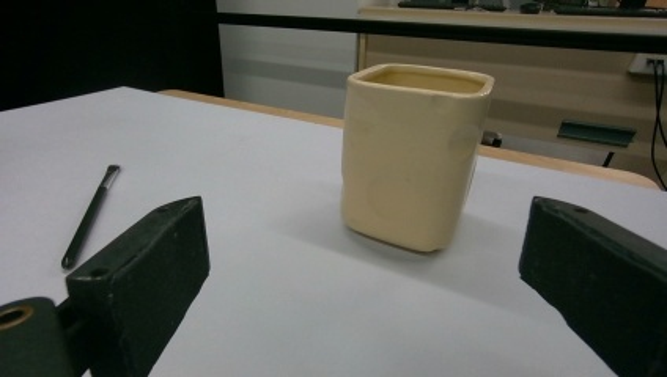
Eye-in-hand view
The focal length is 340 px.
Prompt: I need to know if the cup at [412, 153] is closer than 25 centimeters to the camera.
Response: yep

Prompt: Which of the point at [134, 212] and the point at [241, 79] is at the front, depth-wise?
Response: the point at [134, 212]

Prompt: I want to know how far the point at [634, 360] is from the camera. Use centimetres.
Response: 6.4 centimeters

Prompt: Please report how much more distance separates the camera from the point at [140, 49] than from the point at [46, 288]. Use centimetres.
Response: 110.6 centimeters

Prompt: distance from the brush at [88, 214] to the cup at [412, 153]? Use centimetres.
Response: 24.0 centimeters

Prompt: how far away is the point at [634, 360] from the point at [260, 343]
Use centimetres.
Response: 14.6 centimeters

